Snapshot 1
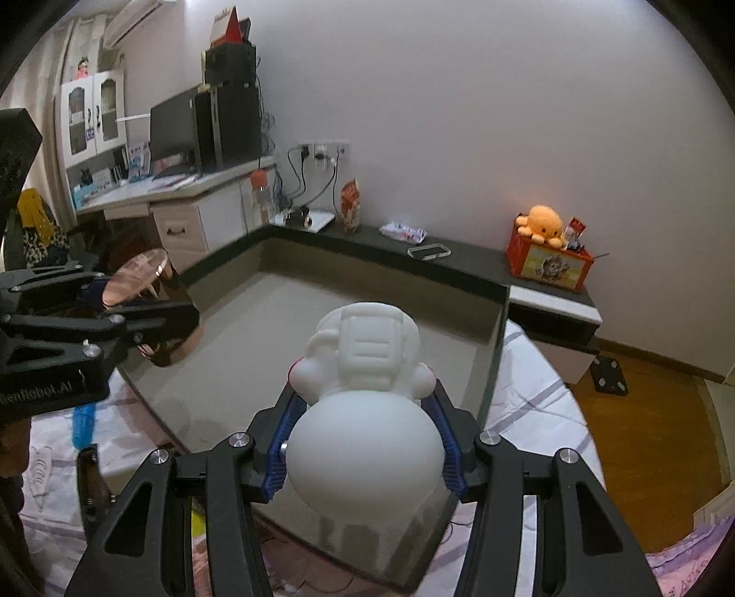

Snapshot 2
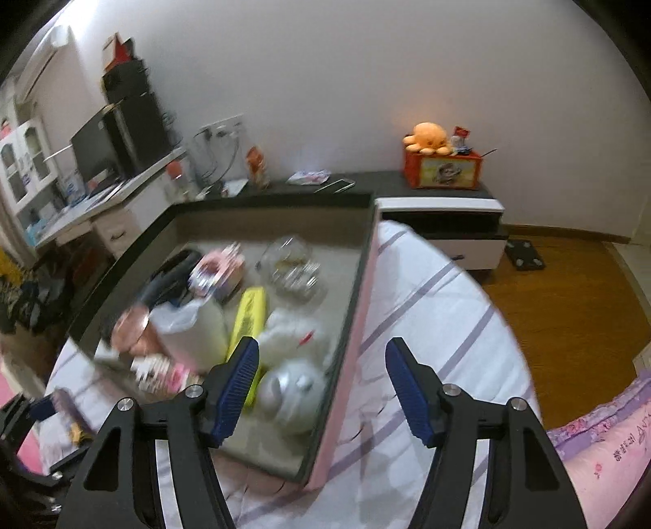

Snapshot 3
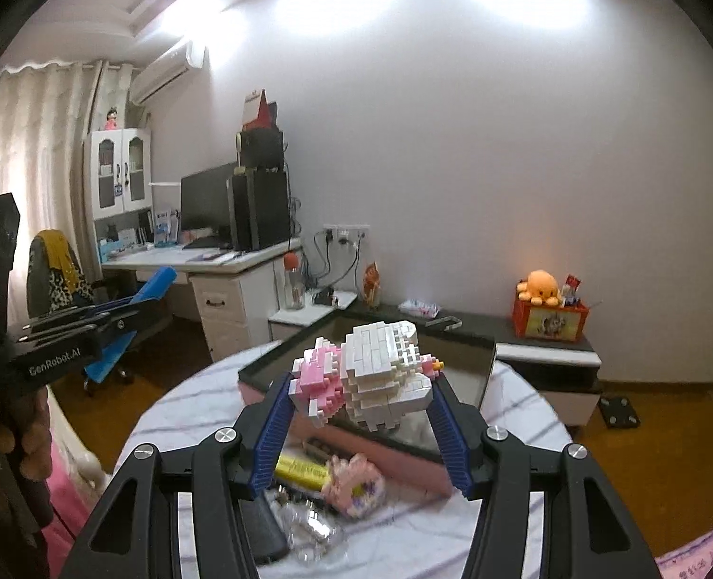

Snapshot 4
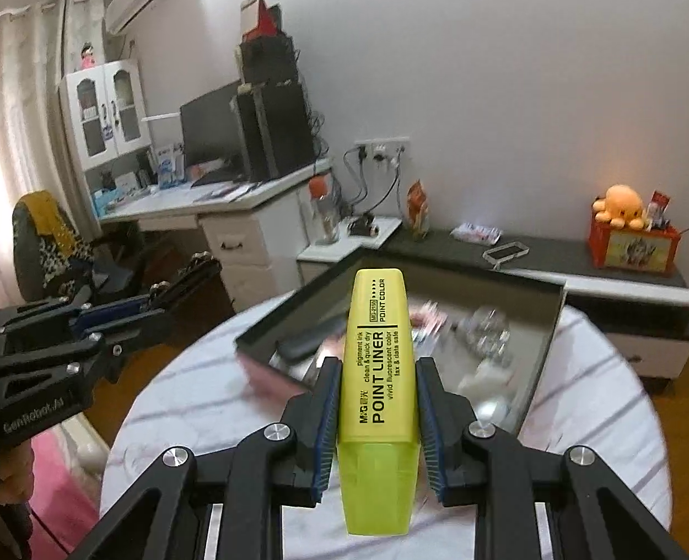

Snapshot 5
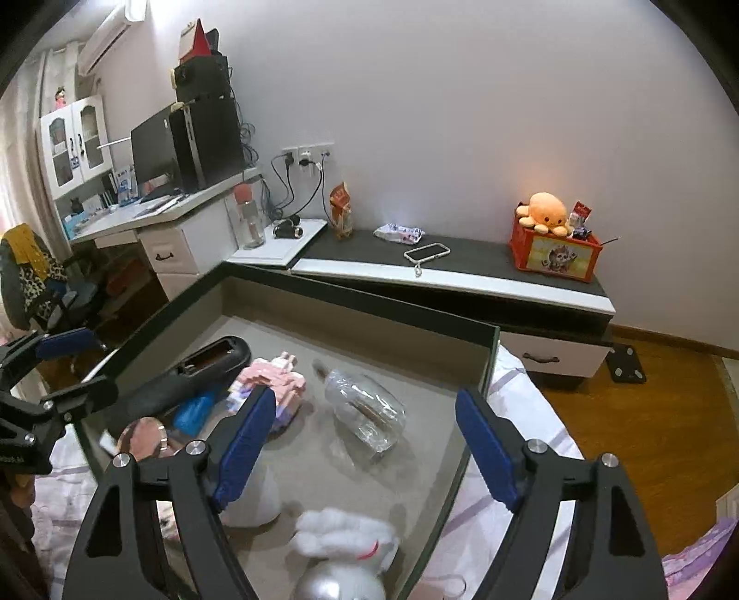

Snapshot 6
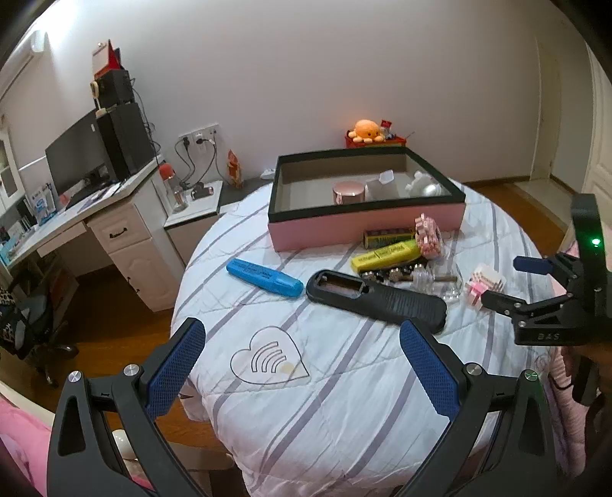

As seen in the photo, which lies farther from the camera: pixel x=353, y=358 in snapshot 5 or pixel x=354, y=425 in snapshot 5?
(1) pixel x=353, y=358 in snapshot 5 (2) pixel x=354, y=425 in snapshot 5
1
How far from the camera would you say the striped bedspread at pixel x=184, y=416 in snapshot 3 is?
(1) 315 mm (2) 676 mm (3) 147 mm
1
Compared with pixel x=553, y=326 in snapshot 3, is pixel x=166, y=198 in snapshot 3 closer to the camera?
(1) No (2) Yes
1
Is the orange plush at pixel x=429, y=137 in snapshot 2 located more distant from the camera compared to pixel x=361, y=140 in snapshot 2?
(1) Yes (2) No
2
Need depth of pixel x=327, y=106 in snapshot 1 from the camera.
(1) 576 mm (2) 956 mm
2
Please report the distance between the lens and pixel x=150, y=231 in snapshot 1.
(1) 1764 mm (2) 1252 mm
1
